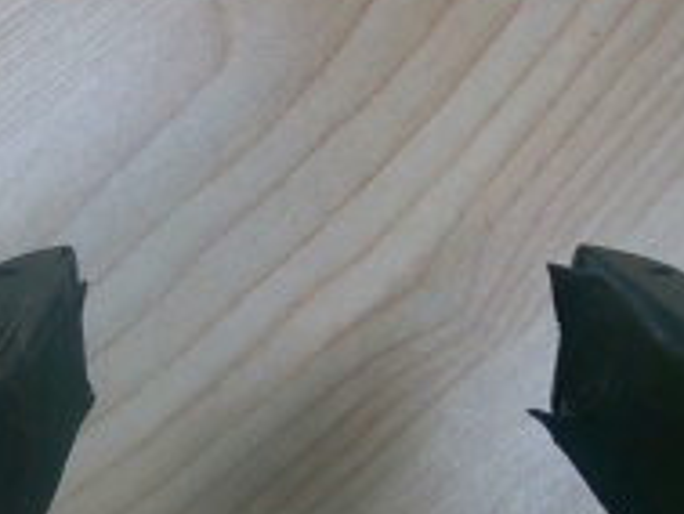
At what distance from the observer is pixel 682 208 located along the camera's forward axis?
153 millimetres

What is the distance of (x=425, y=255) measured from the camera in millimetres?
143

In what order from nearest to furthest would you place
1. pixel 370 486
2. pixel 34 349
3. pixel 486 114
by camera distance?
pixel 34 349
pixel 370 486
pixel 486 114

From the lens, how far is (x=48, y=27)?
0.143 meters

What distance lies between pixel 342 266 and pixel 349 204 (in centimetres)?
1.1

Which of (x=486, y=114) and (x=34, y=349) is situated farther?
(x=486, y=114)

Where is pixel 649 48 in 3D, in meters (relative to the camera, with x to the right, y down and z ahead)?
(0.059, -0.040, 0.160)

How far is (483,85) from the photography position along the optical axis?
0.502 ft

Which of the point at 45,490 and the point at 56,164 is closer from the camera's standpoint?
the point at 45,490

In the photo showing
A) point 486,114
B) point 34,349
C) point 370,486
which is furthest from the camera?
point 486,114

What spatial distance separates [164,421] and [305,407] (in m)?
0.024

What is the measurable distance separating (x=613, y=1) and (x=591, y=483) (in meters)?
0.101

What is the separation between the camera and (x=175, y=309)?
0.134 m

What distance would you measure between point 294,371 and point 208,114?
1.94 inches

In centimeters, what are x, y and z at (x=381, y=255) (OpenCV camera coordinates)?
(0.7, 0.0, 14.2)

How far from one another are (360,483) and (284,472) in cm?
1.3

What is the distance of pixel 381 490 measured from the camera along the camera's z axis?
13.1 cm

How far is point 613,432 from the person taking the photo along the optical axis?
96 millimetres

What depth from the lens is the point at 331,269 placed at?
0.458ft

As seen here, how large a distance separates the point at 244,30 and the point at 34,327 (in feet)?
0.270

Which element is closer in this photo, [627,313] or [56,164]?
[627,313]

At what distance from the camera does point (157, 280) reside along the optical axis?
0.134 m

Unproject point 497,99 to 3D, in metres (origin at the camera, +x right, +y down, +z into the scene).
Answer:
(0.029, -0.029, 0.153)
